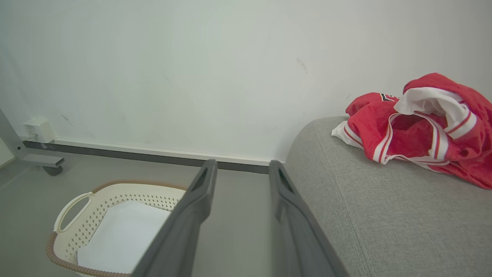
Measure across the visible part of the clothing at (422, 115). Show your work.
True size ≈ 13.5 cm
Edge pixels: (411, 162), (432, 73)
Size in the image = √((432 − 411)² + (162 − 73)²) = 91 px
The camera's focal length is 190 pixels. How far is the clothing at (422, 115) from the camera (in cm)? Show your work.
Depth = focal length × true size / size in the image = 190 × 13.5 / 91 = 28.2 cm
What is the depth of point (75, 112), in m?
0.734
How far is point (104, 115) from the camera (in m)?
0.726
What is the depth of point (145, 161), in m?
0.829
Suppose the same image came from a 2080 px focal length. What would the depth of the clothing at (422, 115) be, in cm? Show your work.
Depth = focal length × true size / size in the image = 2080 × 13.5 / 91 = 308.6 cm
